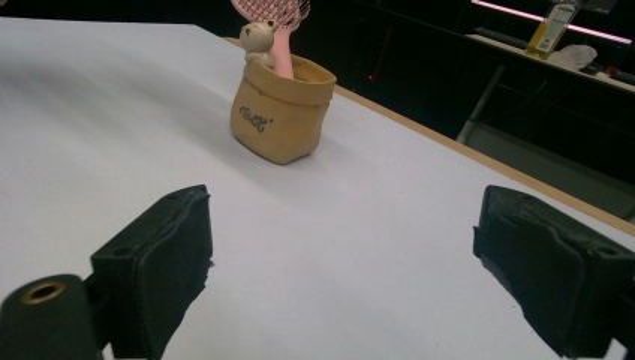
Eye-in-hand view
**If a curtain were drawn across the photo starting from the left edge, would the bottle at [550, 32] be hidden before the centre is?**
No

**If the goal is to get the bottle at [550, 32] nearer the photo's vertical midline, should I tap its left or right side?**
Right

